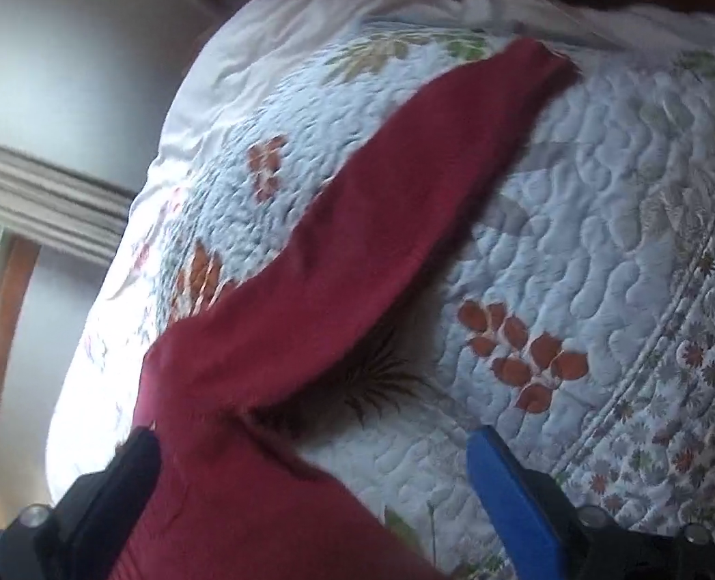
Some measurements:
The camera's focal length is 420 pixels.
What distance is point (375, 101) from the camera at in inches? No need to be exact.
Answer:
Point (375, 101) sits about 15 inches away.
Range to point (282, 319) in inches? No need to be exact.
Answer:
15 inches.
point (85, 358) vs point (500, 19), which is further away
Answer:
Point (85, 358), I'd say.
